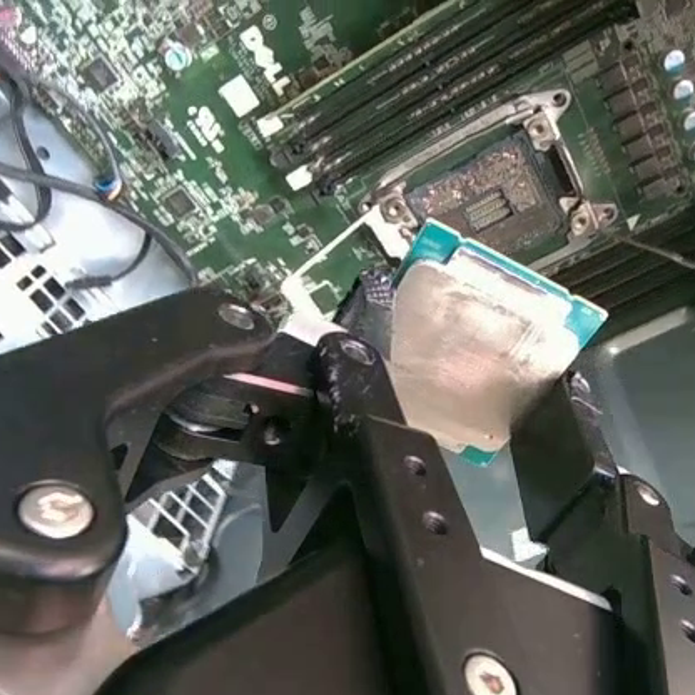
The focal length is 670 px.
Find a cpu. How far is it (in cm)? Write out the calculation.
Position in the image: (480, 363)
Edge pixels: (393, 304), (543, 388)
Size in the image = √((543 - 393)² + (388 - 304)²) = 172 px
Real size ≈ 3.9 cm
Depth = focal length × real size / size in the image = 670 × 3.9 / 172 = 15.2 cm
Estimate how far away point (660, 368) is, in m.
0.31
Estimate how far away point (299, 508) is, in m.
0.10
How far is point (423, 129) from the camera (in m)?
0.28
